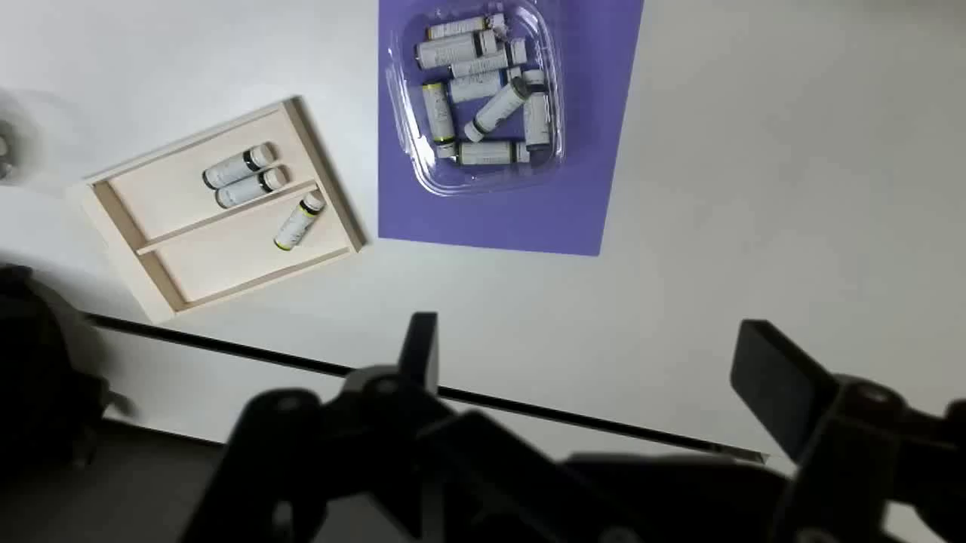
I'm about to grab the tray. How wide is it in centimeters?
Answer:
About 18.6 cm.
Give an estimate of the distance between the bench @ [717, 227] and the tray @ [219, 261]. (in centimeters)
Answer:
About 58.6 cm.
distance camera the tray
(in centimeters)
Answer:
About 66.9 cm.
